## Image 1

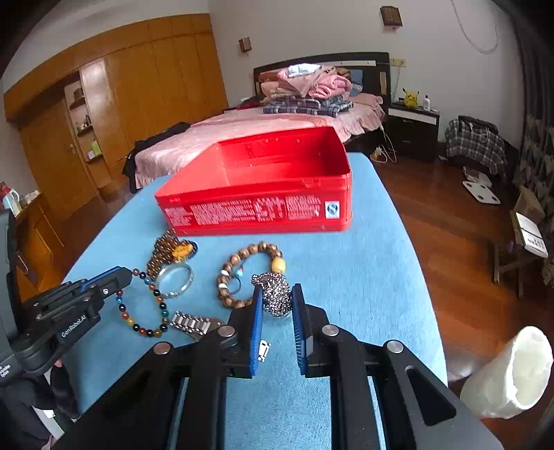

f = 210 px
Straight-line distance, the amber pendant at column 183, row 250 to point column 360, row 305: 205 mm.
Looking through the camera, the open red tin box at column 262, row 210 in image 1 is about 230 mm away.
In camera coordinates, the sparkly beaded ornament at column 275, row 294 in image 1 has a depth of 113 mm.
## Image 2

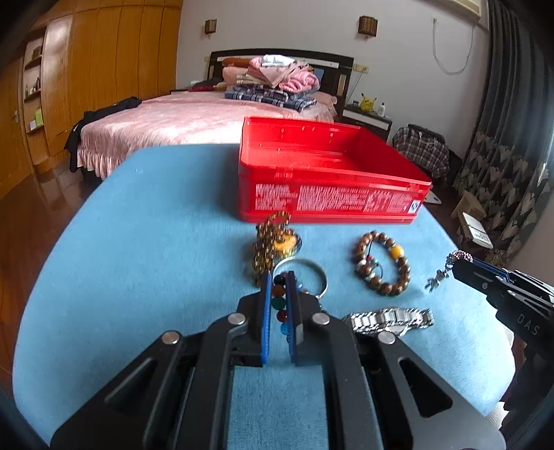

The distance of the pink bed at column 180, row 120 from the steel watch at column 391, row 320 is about 922 mm.
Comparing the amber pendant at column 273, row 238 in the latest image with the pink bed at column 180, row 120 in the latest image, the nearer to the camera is the amber pendant.
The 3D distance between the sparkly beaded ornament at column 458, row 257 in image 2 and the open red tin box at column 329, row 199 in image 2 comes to 144 mm.
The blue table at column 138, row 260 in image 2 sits 173 mm from the camera.
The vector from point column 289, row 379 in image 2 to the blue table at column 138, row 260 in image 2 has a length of 169 mm.
